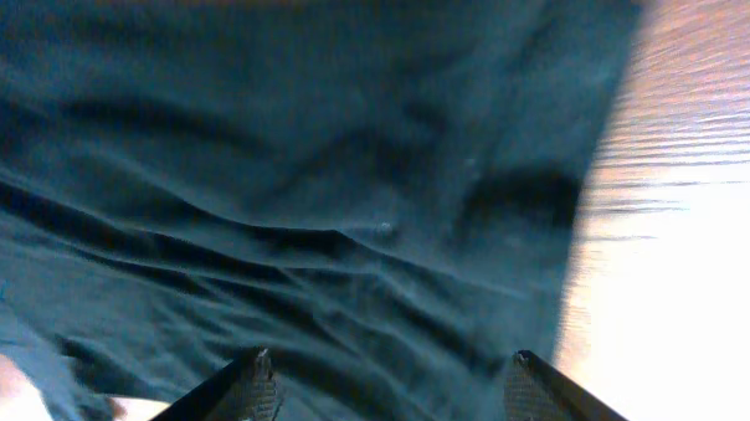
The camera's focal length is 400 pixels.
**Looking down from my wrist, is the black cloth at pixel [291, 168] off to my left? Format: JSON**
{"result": true}

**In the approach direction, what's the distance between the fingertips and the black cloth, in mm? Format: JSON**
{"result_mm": 96}

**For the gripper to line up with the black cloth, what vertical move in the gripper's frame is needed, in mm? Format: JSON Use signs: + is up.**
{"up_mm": 20}

